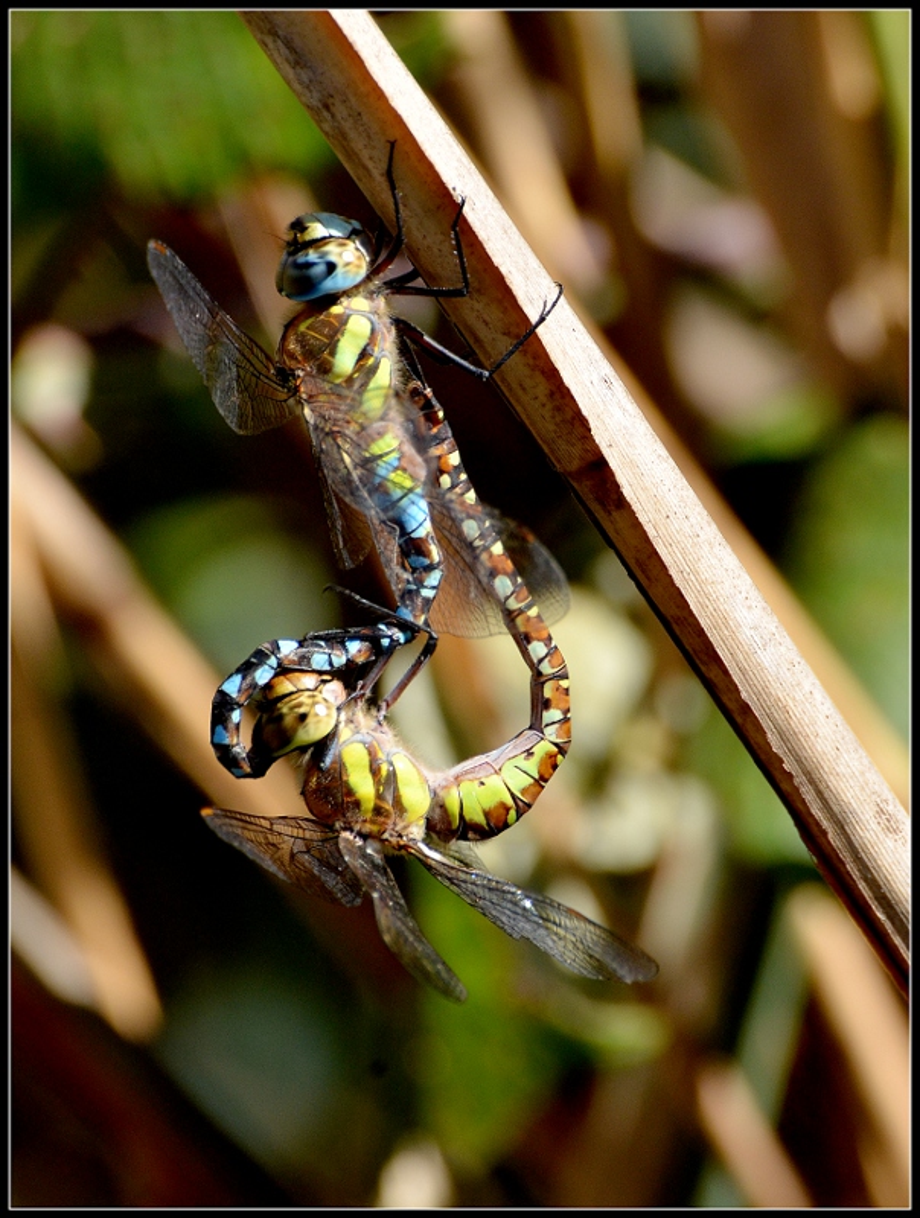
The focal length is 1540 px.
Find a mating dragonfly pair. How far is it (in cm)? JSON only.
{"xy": [428, 589], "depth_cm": 14.7}
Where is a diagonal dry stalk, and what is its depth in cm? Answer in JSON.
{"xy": [610, 468], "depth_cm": 11.3}
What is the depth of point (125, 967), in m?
0.19
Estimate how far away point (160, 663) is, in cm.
18.6
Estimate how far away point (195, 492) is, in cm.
20.4
